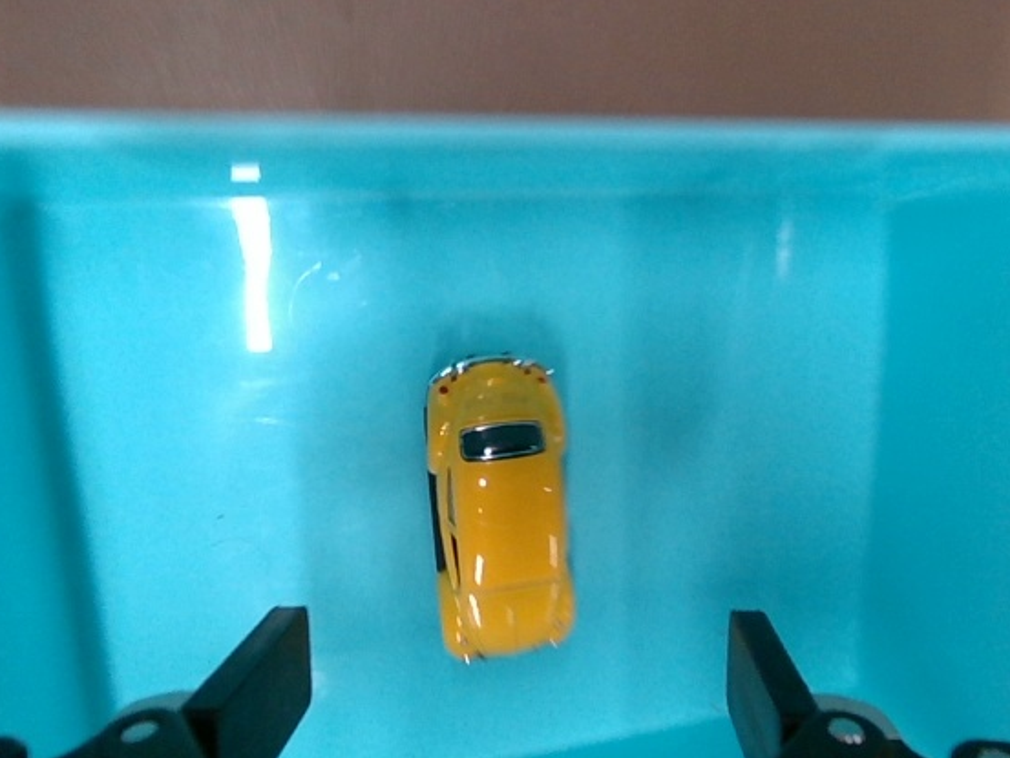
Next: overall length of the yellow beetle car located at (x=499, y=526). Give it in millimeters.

93 mm

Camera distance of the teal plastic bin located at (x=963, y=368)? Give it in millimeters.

241 mm

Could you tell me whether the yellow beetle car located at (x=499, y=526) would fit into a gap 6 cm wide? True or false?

true

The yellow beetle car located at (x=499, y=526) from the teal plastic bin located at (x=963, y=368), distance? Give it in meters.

0.166 m

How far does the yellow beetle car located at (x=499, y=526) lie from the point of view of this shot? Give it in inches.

8.4 in

